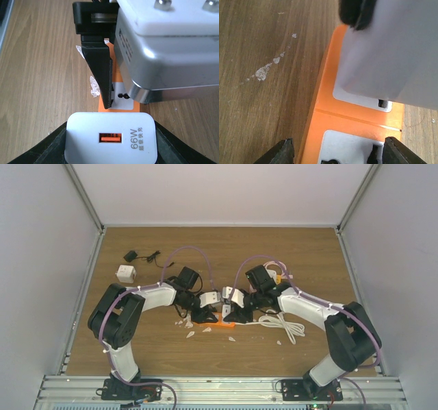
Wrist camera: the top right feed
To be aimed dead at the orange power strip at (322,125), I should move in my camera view up.
